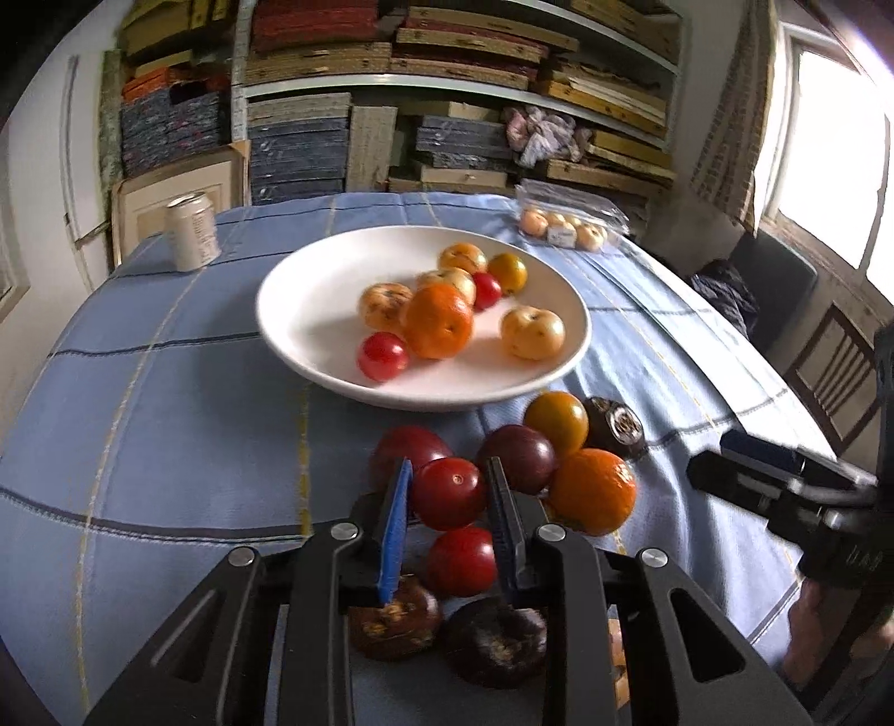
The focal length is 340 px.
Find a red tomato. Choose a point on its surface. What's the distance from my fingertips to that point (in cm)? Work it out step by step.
Where the fingertips would meet: at (448, 469), depth ≈ 13.1 cm
Red tomato: at (448, 493), depth ≈ 11.0 cm
Ahead = object depth - fingertip depth = 11.0 - 13.1 = -2.1 cm
Right of the fingertips ≈ 0.0 cm
Down from the fingertips ≈ 0.3 cm
Total distance = sqrt(ahead^2 + right^2 + down^2) = sqrt((-2.1)^2 + 0.0^2 + 0.3^2) = 2.1 cm
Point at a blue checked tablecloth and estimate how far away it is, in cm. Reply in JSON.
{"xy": [168, 402], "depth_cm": 18.2}
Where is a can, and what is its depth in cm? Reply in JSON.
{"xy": [193, 230], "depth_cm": 28.2}
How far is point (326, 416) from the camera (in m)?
0.196
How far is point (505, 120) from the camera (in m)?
1.111
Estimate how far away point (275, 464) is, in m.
0.167
